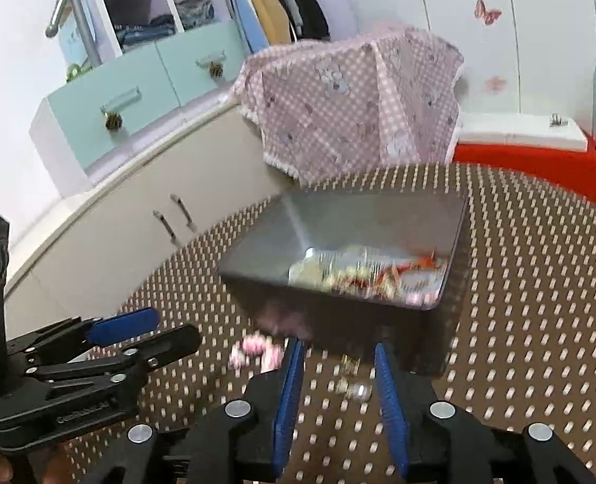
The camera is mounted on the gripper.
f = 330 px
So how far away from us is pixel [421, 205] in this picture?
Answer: 21 centimeters
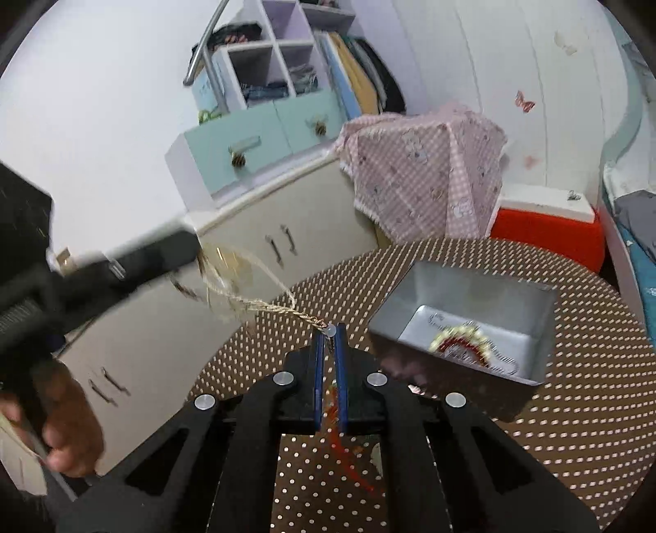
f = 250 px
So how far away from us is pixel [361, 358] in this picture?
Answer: 9 centimeters
